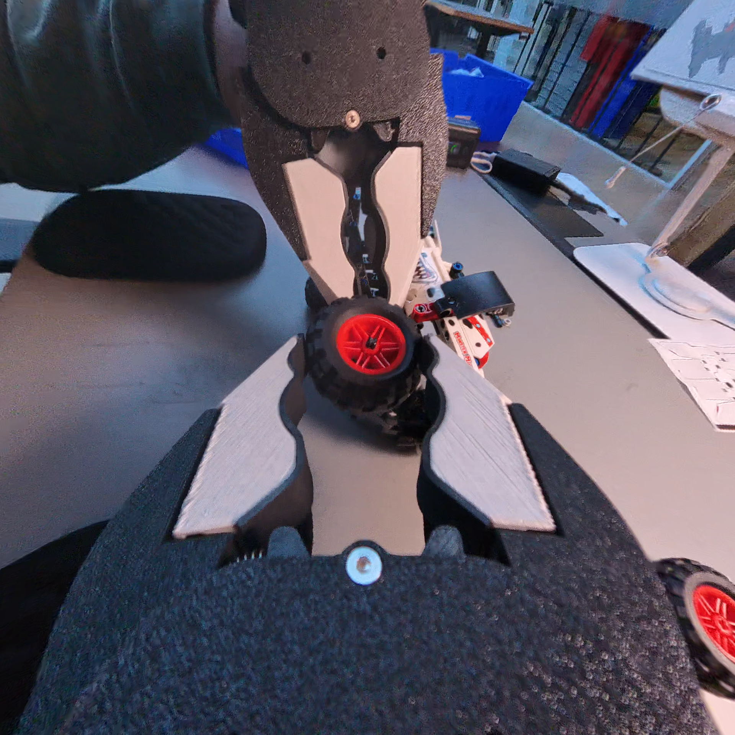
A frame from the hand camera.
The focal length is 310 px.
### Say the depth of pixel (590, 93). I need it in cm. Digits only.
376.1

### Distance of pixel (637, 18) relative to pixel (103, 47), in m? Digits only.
5.343

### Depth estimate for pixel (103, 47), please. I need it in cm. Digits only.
17.9

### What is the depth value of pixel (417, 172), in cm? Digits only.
14.9

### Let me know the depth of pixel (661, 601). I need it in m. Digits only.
0.051

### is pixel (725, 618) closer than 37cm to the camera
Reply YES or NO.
YES

